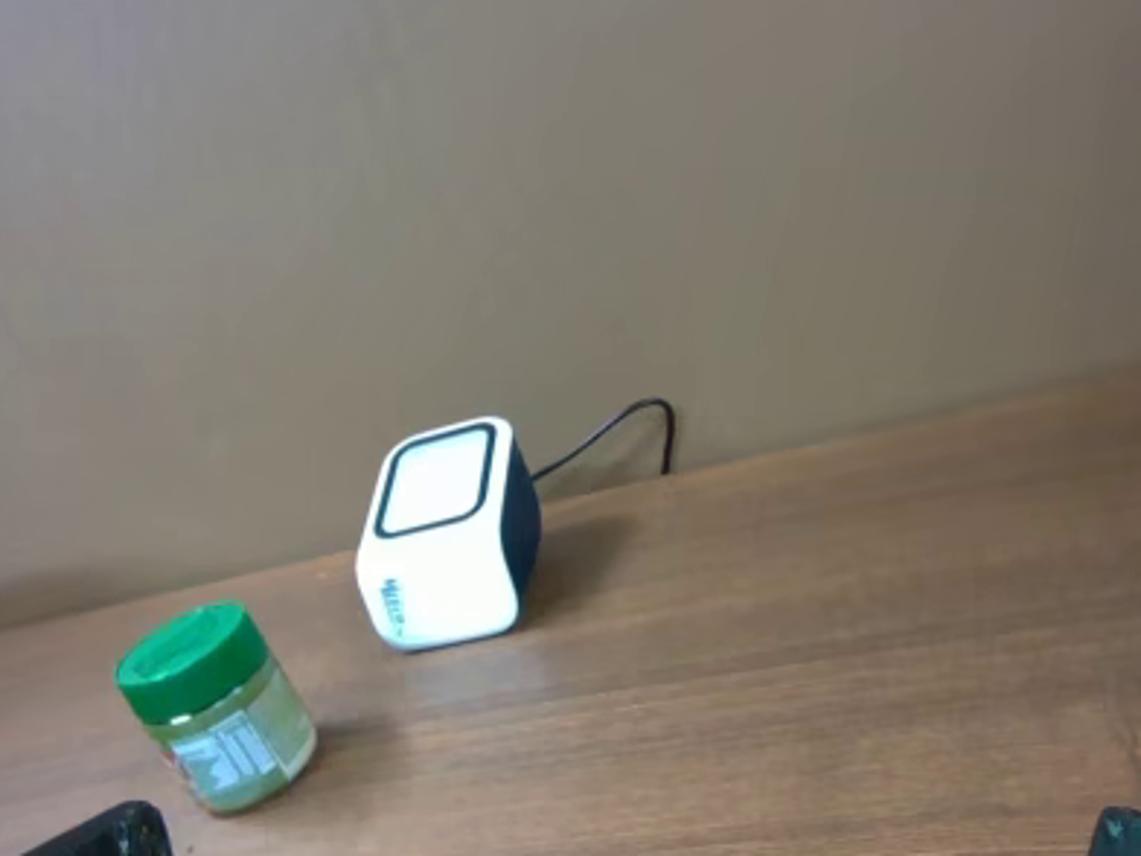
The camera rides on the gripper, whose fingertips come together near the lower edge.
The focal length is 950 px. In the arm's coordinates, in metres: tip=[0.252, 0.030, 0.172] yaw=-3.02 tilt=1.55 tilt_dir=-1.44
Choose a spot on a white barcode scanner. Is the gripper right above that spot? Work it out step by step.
White barcode scanner: at (452, 519)
Going straight down, the gripper lands: below the picture
Gap right in the picture ≈ -0.146 m
Gap up in the picture ≈ 0.396 m
Picture right, in the arm's axes = (cos(yaw), sin(yaw)) = (cos(-3.02), sin(-3.02)) = (-0.993, -0.121)
Picture up, in the arm's axes = (-sin(yaw), cos(yaw)) = (0.121, -0.993)
Move = gap right * picture right + gap up * picture up = -0.146 * (-0.993, -0.121) + 0.396 * (0.121, -0.993) = (0.193, -0.376) m
Target = tip + move = (0.252, 0.030) + (0.193, -0.376) = (0.445, -0.346) m
Length of the move = sqrt(0.193^2 + (-0.376)^2) = 0.423 m
Lined up (within 0.02 m)? 0.423 >= 0.02, so no
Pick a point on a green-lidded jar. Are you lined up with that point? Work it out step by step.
Green-lidded jar: at (202, 679)
Going straight down, the gripper lands: below the picture
Gap right in the picture ≈ -0.242 m
Gap up in the picture ≈ 0.276 m
Picture right, in the arm's axes = (cos(yaw), sin(yaw)) = (cos(-3.02), sin(-3.02)) = (-0.993, -0.121)
Picture up, in the arm's axes = (-sin(yaw), cos(yaw)) = (0.121, -0.993)
Move = gap right * picture right + gap up * picture up = -0.242 * (-0.993, -0.121) + 0.276 * (0.121, -0.993) = (0.274, -0.245) m
Target = tip + move = (0.252, 0.030) + (0.274, -0.245) = (0.526, -0.215) m
Length of the move = sqrt(0.274^2 + (-0.245)^2) = 0.368 m
Lined up (within 0.02 m)? 0.368 >= 0.02, so no
